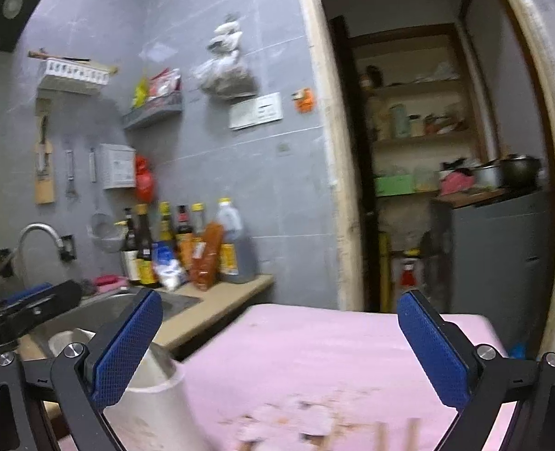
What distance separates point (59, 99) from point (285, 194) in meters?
0.85

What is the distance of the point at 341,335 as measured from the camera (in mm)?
443

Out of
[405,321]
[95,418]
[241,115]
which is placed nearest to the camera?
[95,418]

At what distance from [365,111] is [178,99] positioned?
3.392 feet

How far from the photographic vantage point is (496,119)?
4.185 feet

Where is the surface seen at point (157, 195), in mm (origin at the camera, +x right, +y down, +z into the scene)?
(-478, -116, 1047)

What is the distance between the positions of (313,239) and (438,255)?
81.8 centimetres

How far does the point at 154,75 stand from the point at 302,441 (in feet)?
4.12

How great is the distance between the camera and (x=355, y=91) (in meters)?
1.42

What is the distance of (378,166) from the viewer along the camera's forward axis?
6.344 feet

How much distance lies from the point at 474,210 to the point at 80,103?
1.51 m

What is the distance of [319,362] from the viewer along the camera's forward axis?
1.243 ft

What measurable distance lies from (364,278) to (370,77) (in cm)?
159.4

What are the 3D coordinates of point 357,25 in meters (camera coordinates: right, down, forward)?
(0.599, -1.463, 1.632)

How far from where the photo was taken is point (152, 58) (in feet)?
3.22

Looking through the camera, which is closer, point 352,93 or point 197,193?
point 197,193

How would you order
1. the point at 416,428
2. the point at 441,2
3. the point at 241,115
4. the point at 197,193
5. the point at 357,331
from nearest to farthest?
the point at 416,428, the point at 357,331, the point at 241,115, the point at 197,193, the point at 441,2

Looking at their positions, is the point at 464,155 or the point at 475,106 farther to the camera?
the point at 464,155

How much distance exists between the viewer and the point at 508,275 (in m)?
0.85

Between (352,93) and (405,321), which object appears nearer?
(405,321)

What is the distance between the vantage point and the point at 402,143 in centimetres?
182.8

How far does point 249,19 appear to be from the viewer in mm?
769

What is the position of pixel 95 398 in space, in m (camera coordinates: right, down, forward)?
(-0.049, 0.048, 0.054)
